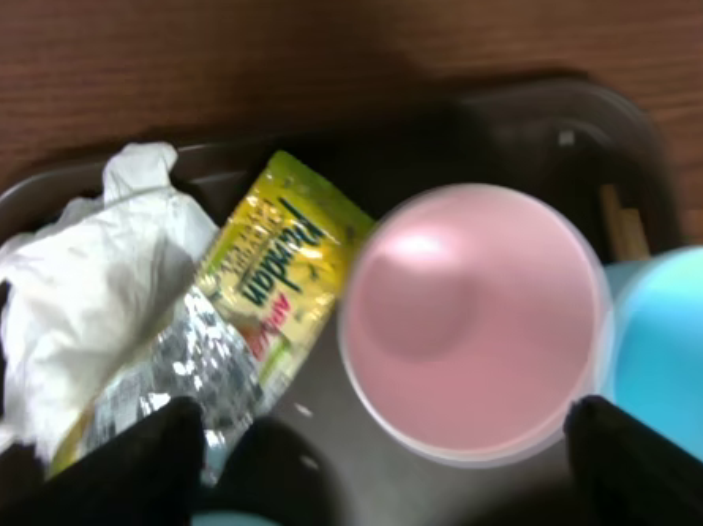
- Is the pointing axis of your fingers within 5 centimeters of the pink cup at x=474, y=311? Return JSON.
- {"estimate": true}
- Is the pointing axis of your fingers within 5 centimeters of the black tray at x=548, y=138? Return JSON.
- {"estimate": false}
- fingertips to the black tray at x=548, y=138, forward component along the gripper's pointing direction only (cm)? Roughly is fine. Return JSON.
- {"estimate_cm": 16}
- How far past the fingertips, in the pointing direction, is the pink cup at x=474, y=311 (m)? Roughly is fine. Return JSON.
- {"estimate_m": 0.07}
